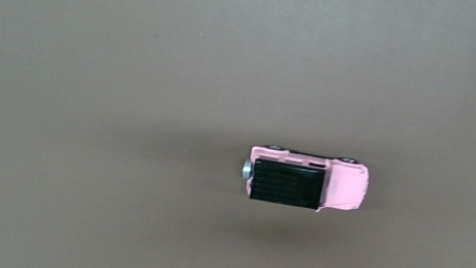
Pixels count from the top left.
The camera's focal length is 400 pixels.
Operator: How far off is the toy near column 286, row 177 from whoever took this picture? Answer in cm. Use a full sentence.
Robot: The distance from the camera to the toy near column 286, row 177 is 39.1cm.
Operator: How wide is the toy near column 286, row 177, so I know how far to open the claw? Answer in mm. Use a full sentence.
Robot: A grasp on the toy near column 286, row 177 requires a jaw opening of about 56mm.
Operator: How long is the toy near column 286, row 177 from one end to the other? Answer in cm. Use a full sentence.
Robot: At full length, the toy near column 286, row 177 measures close to 12.9cm.
